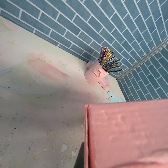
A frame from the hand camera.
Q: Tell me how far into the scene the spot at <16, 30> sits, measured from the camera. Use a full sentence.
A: The distance between the camera and the spot at <16, 30> comes out to 408 mm.
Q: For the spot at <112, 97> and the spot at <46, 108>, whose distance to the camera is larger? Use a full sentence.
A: Of the spot at <112, 97> and the spot at <46, 108>, the more remote from the camera is the spot at <112, 97>.
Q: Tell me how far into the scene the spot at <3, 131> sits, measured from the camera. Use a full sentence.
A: The distance between the lens and the spot at <3, 131> is 210 mm.
